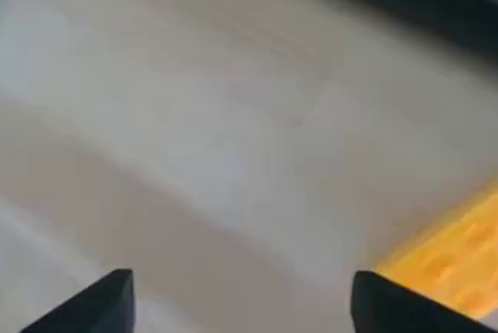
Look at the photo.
Left or right of the gripper: the yellow-orange block near <488, 250>?
Answer:
right
How far must the jaws travel forward to reach the level of the yellow-orange block near <488, 250>? Give it in cm. Digits only.
Answer:
6.5
